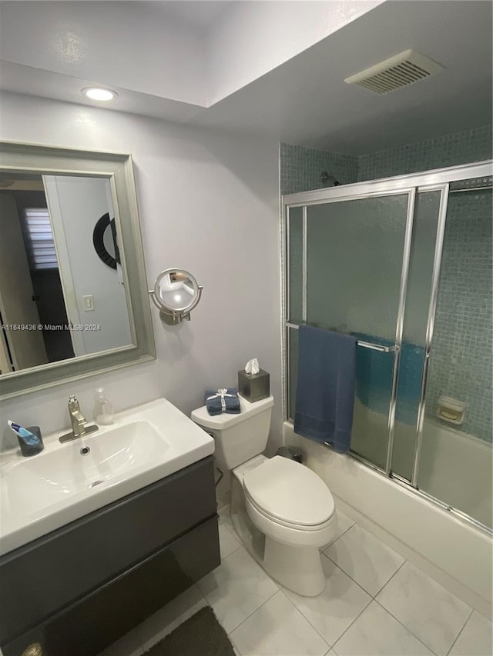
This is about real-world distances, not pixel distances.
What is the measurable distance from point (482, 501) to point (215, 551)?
1316mm

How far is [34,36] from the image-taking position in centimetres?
89

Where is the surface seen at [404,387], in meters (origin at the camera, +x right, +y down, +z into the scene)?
(0.75, 0.29, 1.55)

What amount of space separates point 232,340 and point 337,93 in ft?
3.87

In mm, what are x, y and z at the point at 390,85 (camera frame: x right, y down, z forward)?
(493, -833, 1121)

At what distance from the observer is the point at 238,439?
1634mm

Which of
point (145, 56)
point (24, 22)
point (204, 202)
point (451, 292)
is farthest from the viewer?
point (451, 292)

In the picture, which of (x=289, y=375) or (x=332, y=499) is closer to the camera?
(x=332, y=499)

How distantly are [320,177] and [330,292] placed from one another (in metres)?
0.75

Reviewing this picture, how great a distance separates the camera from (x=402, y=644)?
50.8 inches

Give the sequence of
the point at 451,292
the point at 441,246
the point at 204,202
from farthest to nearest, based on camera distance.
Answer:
the point at 451,292, the point at 204,202, the point at 441,246

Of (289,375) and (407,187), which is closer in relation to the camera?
(407,187)

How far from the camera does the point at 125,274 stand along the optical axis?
54.6 inches

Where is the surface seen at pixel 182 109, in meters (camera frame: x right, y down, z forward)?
(-0.24, -0.83, 1.24)

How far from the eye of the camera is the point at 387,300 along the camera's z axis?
5.08 feet

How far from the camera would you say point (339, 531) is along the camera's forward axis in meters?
1.80

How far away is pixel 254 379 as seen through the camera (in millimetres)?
1681

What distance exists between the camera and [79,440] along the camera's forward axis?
4.21ft

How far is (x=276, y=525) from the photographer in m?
1.36

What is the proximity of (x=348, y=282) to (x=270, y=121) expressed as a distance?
2.76 feet

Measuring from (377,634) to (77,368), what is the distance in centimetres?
163

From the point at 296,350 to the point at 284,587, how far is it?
1.20 m

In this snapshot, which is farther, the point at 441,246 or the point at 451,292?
the point at 451,292
